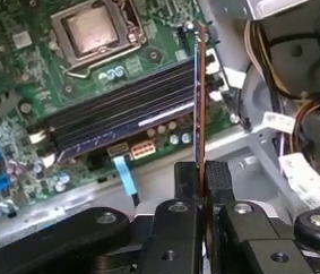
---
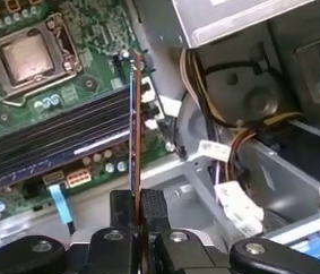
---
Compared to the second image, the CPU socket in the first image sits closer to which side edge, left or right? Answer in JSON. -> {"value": "right"}
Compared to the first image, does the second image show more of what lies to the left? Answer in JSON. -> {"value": "no"}
